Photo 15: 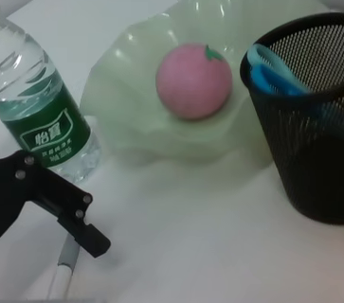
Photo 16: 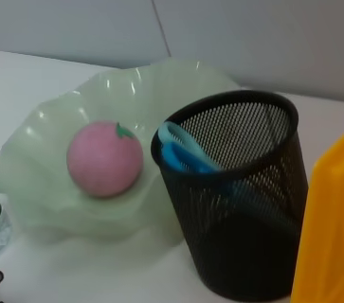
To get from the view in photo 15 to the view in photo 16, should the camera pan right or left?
right
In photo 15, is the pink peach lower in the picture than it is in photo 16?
no
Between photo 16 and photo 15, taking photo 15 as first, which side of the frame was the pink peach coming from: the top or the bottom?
the top
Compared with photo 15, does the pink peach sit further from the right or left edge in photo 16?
right
